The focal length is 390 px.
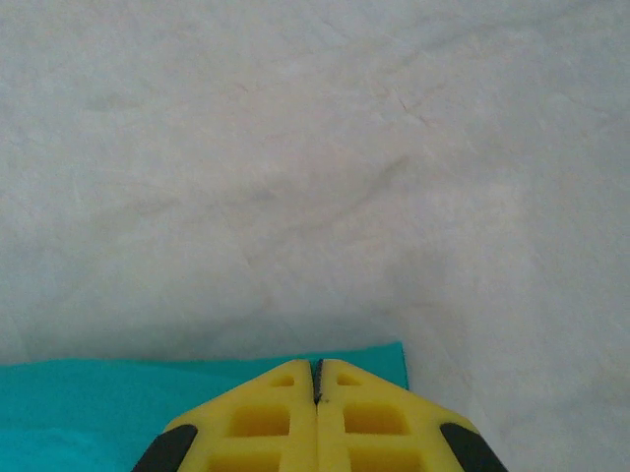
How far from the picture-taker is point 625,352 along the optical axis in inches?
6.10

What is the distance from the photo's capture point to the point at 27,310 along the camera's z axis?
0.23 meters

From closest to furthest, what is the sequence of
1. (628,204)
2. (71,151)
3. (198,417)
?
1. (198,417)
2. (628,204)
3. (71,151)

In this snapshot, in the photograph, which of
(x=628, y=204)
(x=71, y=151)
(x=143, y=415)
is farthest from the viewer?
(x=71, y=151)

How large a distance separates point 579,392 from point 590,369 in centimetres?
1.1

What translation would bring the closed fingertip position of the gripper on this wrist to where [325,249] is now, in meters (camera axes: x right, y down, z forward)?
(0.006, -0.029, 0.097)

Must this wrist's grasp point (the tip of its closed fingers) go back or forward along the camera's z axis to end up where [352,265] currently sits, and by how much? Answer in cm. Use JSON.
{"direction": "forward", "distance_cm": 9.3}

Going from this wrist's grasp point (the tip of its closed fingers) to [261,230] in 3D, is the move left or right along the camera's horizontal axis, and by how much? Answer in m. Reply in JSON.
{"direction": "left", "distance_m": 0.027}

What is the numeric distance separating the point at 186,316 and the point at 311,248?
0.253 ft

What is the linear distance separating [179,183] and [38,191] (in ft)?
0.33

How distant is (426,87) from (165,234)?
0.15 meters

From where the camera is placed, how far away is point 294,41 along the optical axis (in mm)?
204

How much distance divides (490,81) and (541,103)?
0.02 meters

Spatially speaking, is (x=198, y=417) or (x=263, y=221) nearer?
(x=198, y=417)

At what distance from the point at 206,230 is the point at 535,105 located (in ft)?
0.56

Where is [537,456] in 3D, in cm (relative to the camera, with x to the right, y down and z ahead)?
(9.5, 9.1, 15.9)

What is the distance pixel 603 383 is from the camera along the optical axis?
0.16 meters

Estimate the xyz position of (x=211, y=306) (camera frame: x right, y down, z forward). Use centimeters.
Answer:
(-5.2, 3.6, 20.2)

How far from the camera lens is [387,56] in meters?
0.19

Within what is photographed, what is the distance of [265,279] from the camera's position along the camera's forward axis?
7.73 inches

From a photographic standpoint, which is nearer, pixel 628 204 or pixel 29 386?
pixel 628 204

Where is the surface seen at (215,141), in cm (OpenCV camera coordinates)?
(-5.2, -5.2, 21.0)

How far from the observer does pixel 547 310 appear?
0.536ft

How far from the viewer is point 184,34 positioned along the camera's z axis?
222 mm

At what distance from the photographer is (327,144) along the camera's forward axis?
194 millimetres

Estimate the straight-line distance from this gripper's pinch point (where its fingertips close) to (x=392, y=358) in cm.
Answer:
9.1
